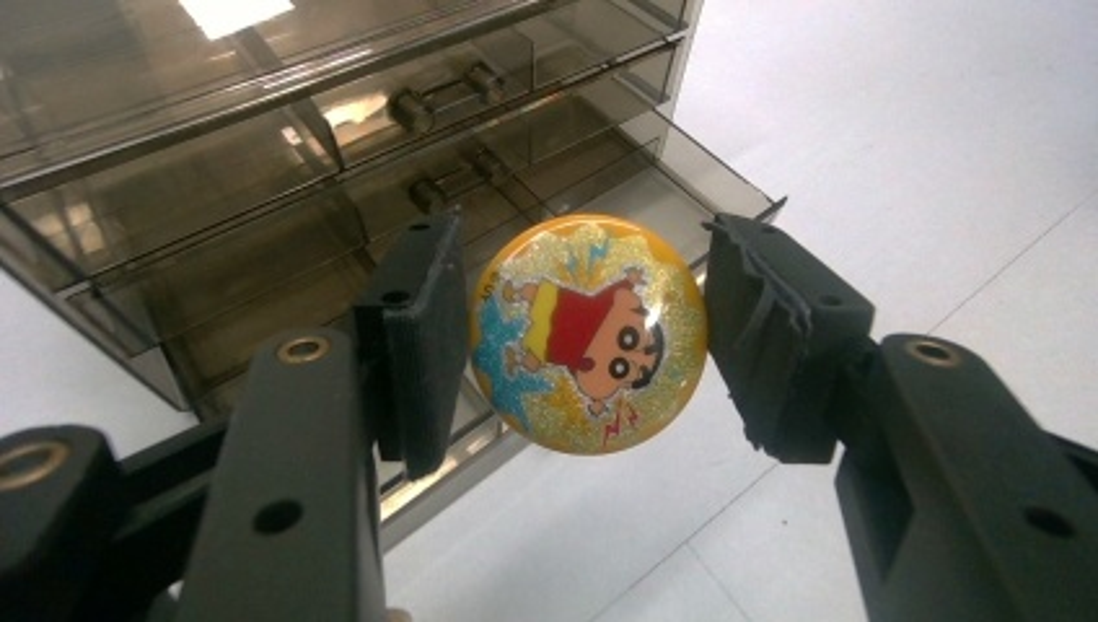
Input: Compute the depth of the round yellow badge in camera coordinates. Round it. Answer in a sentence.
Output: I'd say 10 centimetres.
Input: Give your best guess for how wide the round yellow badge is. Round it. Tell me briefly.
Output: 4 centimetres, roughly.
